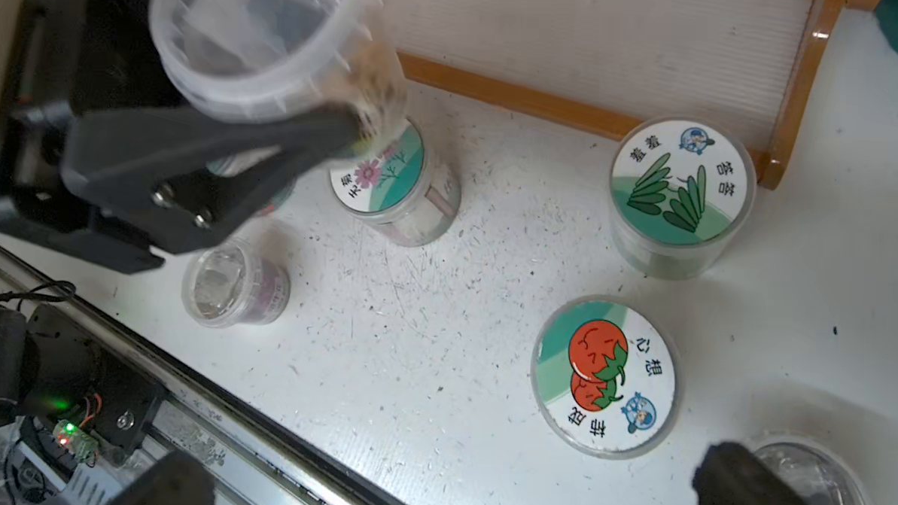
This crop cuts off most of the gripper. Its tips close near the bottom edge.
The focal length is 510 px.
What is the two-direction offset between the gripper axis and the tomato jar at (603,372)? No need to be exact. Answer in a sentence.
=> You'd move 9 centimeters right and 12 centimeters down.
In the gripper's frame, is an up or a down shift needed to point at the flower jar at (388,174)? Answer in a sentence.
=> Move down.
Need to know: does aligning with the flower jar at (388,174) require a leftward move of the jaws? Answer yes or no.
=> Yes
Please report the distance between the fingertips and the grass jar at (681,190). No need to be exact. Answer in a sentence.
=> The grass jar at (681,190) is 26 centimeters away.
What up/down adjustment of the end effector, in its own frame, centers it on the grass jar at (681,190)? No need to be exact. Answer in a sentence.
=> Move the gripper 5 centimeters down.
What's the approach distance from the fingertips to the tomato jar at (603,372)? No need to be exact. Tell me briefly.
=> Close to 15 centimeters.
